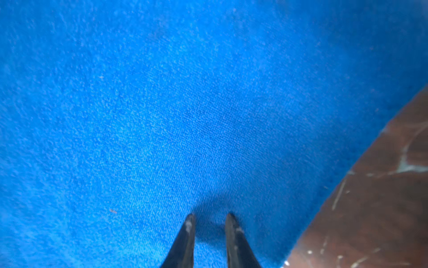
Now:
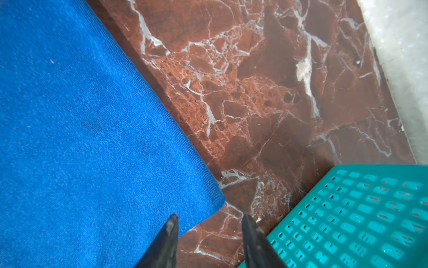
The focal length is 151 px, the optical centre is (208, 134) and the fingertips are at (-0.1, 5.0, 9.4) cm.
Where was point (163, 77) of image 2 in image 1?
out of view
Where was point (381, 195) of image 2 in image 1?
out of view
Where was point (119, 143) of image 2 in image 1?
[200, 38]
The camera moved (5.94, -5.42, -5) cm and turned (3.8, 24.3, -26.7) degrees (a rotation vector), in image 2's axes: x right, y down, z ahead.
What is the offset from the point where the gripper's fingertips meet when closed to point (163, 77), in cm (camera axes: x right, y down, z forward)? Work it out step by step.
In image 1: out of view, so can't triangulate
Depth: about 13.6 cm
Right of the camera: about -4.0 cm
Down from the camera: about -4.8 cm
From the fingertips = (right, down, depth) - fingertips = (-4.0, -4.8, 13.6) - (-0.1, 5.0, 9.4) = (-3.9, -9.8, 4.2) cm
Between the fingers? no
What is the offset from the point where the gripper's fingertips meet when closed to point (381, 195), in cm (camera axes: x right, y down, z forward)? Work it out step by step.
In image 1: out of view, so can't triangulate
Depth: about 12.3 cm
Right of the camera: about 14.2 cm
Down from the camera: about 4.6 cm
From the fingertips = (right, down, depth) - fingertips = (14.2, 4.6, 12.3) - (-0.1, 5.0, 9.4) = (14.3, -0.4, 2.9) cm
Between the fingers? no
